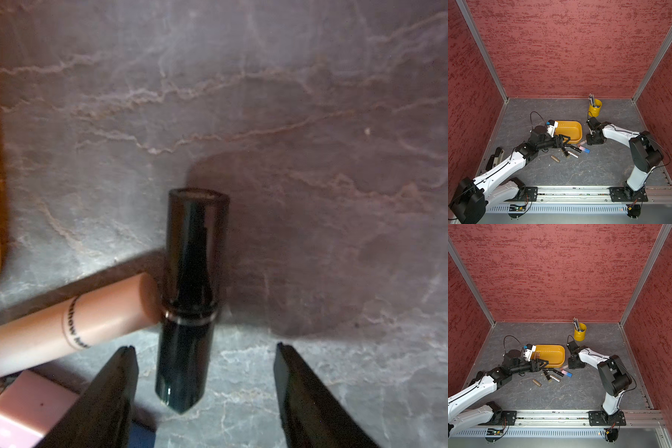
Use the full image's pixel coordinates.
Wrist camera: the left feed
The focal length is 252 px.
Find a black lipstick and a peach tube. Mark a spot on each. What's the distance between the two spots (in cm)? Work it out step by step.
Black lipstick: at (190, 294), depth ≈ 8.3 cm
Peach tube: at (50, 333), depth ≈ 9.3 cm
Offset in the image plane ≈ 5.5 cm
Depth offset = 9.3 − 8.3 = 1.0 cm
Total distance = √(offset in the image plane² + depth offset²) = √(5.5² + 1.0²) = 5.6 cm
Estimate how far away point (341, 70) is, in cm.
8.0
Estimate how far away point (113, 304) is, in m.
0.089
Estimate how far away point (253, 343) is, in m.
0.108
